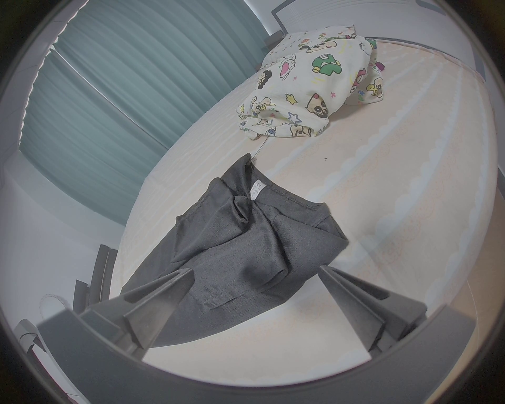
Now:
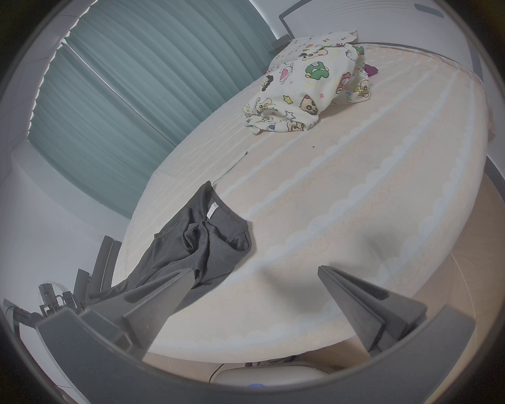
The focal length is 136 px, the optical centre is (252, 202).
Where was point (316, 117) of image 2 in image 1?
[326, 120]
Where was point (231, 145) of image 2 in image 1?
[224, 152]
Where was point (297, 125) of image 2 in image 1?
[303, 130]
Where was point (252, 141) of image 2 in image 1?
[249, 148]
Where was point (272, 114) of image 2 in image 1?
[271, 116]
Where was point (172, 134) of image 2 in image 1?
[165, 139]
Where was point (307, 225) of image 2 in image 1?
hidden
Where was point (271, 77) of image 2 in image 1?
[268, 73]
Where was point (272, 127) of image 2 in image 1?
[272, 131]
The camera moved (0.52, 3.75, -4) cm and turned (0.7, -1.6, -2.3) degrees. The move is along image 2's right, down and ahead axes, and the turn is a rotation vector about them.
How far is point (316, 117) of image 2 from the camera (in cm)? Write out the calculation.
Match in image 1: (326, 120)
Lens distortion: too large to triangulate
Estimated depth ≈ 21.3 cm
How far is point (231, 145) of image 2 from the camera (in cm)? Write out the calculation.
Match in image 1: (224, 152)
Lens distortion: small
With the camera's turn undone = (224, 152) rotated by (-0.7, 1.6, 2.3) degrees = (230, 153)
Disparity in y = 153 - 145 = 8 px, too small to triangulate
Estimated depth ≈ 37.2 cm
